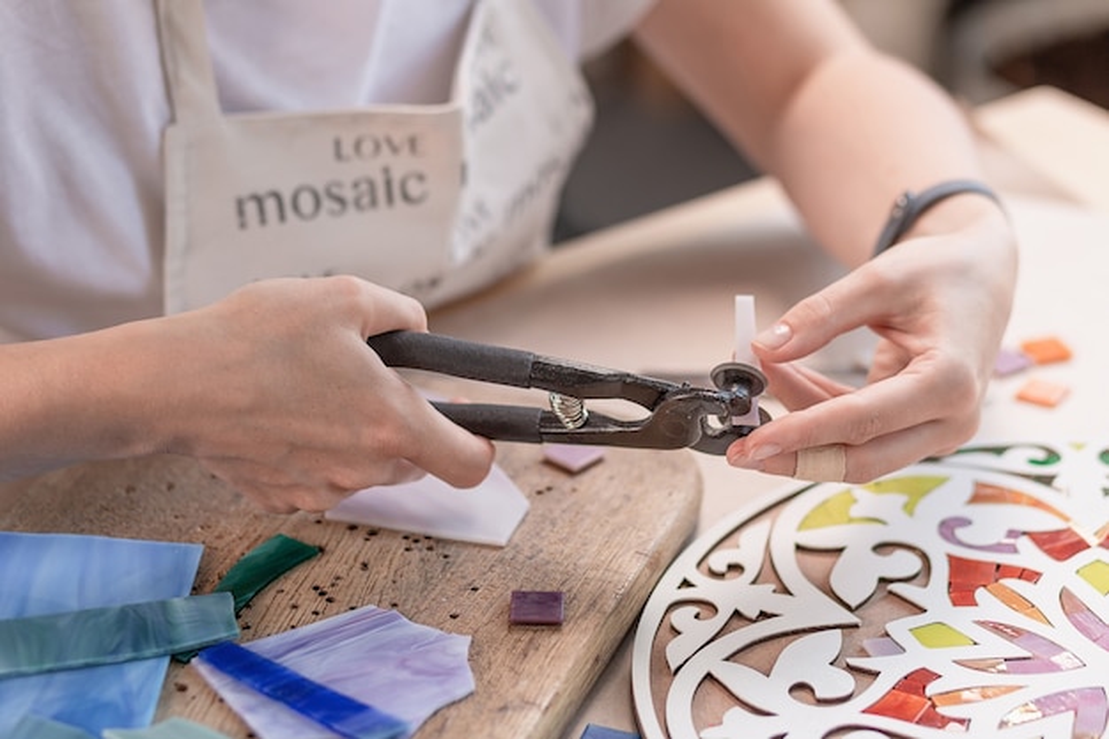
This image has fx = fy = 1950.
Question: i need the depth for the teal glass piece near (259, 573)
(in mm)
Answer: Close to 629 mm.

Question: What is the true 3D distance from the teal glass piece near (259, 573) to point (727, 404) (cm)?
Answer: Roughly 16.0 cm in a straight line.

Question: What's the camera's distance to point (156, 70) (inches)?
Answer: That's 27.5 in.

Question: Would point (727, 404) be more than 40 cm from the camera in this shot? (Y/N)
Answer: Y

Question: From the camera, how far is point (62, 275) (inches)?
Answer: Close to 27.7 in.

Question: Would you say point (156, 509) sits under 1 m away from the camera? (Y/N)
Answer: Y

